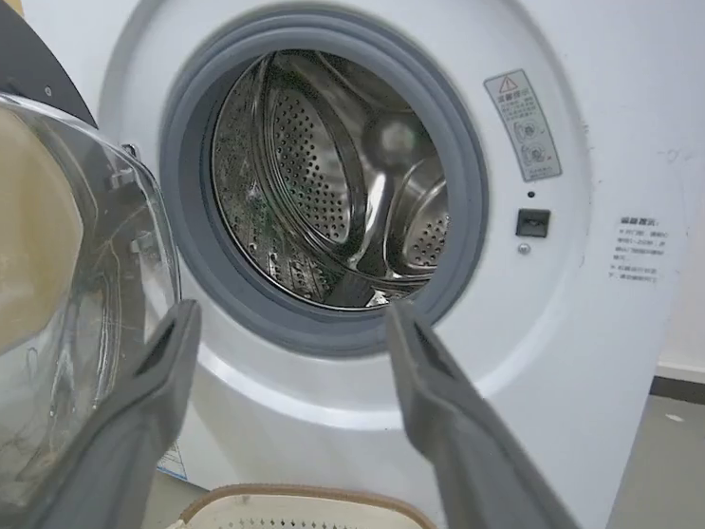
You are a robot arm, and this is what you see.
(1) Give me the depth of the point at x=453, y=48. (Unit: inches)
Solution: Approximately 14.1in.
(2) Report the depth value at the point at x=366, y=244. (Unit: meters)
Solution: The point at x=366, y=244 sits about 0.866m away.
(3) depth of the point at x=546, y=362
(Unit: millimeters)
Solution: 406mm or so.
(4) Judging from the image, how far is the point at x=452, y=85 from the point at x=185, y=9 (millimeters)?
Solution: Around 253mm.
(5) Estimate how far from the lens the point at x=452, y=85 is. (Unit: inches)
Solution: 14.6in, roughly.
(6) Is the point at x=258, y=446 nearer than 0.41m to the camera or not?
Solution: no
